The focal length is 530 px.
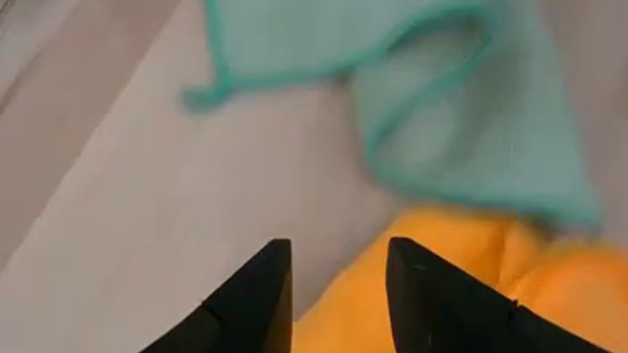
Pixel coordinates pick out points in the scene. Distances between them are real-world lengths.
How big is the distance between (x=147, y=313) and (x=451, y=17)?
0.748 ft

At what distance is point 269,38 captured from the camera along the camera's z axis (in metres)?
0.287

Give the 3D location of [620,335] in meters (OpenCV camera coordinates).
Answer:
(0.138, 0.072, 0.244)

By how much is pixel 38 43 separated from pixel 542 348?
0.286 m

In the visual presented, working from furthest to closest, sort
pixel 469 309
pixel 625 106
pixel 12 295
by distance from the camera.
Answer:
pixel 625 106
pixel 12 295
pixel 469 309

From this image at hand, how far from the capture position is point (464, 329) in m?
0.070

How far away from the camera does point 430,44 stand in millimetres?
297

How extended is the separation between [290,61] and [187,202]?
9.4 cm

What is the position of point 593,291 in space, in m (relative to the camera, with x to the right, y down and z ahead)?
(0.125, 0.052, 0.242)

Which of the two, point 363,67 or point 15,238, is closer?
point 15,238

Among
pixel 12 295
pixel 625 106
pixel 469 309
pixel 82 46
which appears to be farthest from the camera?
pixel 625 106

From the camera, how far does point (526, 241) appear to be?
0.267 m

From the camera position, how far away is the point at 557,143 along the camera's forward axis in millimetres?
292

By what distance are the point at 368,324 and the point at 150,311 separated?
0.104 meters

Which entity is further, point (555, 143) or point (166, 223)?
point (555, 143)

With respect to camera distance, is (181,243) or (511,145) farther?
(511,145)

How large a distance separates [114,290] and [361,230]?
0.125 metres

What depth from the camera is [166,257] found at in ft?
0.837

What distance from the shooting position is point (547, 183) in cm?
28.6

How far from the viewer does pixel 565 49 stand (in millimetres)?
306

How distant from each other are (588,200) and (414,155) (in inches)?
3.78

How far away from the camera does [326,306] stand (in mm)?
247

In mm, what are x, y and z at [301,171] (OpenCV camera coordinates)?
(-7, -2, 273)
